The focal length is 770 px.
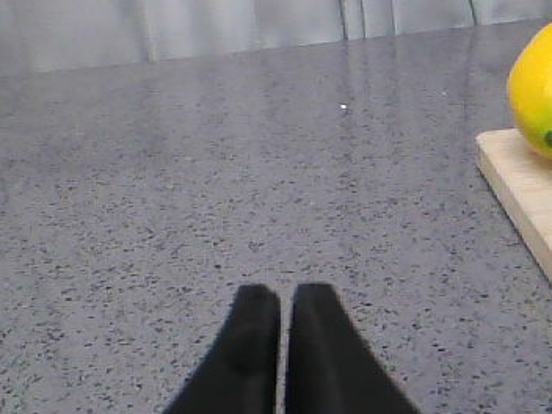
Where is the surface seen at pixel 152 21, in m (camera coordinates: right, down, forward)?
(-0.119, -0.179, 0.733)

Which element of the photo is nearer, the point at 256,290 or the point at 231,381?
the point at 231,381

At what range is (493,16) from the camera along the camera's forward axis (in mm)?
715

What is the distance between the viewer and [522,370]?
0.271 metres

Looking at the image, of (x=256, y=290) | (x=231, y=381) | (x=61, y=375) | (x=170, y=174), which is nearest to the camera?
(x=231, y=381)

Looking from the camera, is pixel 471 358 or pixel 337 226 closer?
pixel 471 358

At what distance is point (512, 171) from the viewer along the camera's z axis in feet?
1.205

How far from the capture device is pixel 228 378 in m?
0.087

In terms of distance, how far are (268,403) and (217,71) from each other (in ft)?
1.992

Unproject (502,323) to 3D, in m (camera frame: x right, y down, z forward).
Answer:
(0.084, 0.043, 0.295)

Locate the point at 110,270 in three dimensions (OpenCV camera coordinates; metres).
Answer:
(-0.078, 0.029, 0.370)

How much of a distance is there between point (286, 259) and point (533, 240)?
0.109 m

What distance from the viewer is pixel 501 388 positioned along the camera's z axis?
0.870 ft

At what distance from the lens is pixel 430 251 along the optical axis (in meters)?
0.349

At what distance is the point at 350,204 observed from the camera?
1.317 ft

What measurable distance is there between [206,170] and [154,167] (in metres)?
0.037

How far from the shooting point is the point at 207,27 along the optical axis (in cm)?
73.2

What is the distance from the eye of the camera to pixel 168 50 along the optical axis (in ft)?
2.436

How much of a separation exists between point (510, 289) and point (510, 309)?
0.58 inches

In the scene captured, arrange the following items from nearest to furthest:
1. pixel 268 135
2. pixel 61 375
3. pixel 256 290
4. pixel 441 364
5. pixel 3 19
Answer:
1. pixel 256 290
2. pixel 441 364
3. pixel 61 375
4. pixel 268 135
5. pixel 3 19

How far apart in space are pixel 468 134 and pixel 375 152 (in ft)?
0.198

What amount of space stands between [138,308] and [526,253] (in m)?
0.168

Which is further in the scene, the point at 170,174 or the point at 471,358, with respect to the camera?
the point at 170,174
